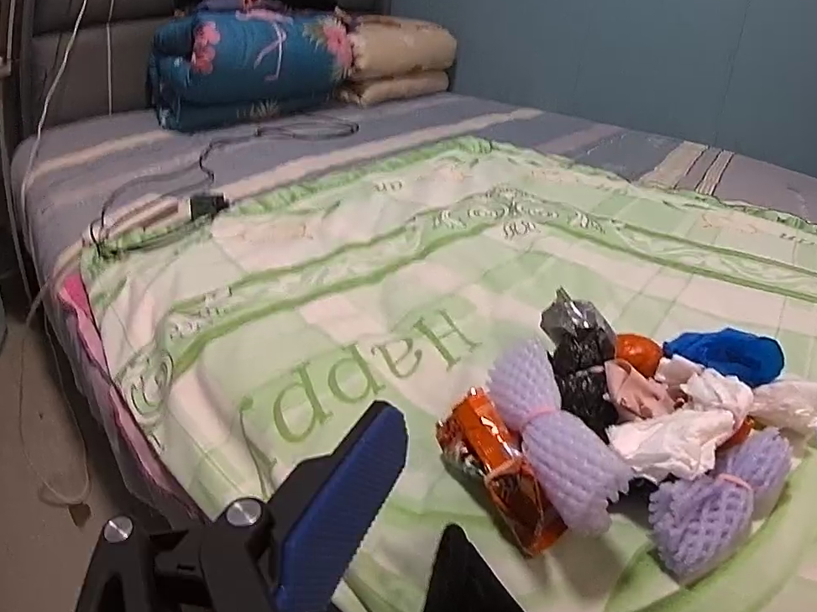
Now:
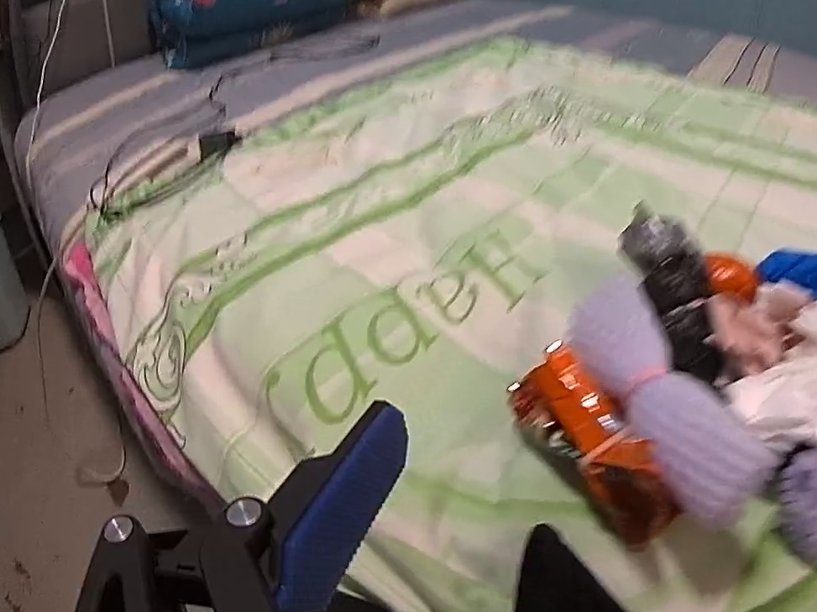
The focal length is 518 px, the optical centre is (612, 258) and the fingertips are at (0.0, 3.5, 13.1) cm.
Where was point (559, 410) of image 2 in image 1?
[472, 439]
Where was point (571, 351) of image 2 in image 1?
[486, 394]
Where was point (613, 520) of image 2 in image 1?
[511, 530]
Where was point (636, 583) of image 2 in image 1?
[528, 584]
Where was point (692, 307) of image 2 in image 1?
[594, 371]
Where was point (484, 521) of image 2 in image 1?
[408, 526]
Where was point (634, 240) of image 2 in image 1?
[554, 317]
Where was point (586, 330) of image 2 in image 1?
[499, 379]
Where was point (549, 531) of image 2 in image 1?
[456, 529]
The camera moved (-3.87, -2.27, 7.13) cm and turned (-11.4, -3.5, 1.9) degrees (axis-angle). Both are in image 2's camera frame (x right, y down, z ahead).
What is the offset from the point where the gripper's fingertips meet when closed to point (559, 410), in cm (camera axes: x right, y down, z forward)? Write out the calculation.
Match in image 1: (472, 439)
Lens distortion: too large to triangulate
Estimated depth ≈ 24.7 cm
Right of the camera ≈ -2.7 cm
Down from the camera ≈ 7.5 cm
Offset = (right, down, depth) - fingertips = (-2.7, 7.5, 24.7) - (0.0, 3.5, 13.1) = (-2.7, 4.0, 11.6) cm
Would the fingertips close on that exact spot? no
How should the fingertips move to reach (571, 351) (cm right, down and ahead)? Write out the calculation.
Match in image 1: (486, 394)
Lens distortion: too large to triangulate
Estimated depth ≈ 26.6 cm
Right of the camera ≈ -2.2 cm
Down from the camera ≈ 4.9 cm
Offset = (right, down, depth) - fingertips = (-2.2, 4.9, 26.6) - (0.0, 3.5, 13.1) = (-2.2, 1.4, 13.5) cm
Would the fingertips close on that exact spot? no
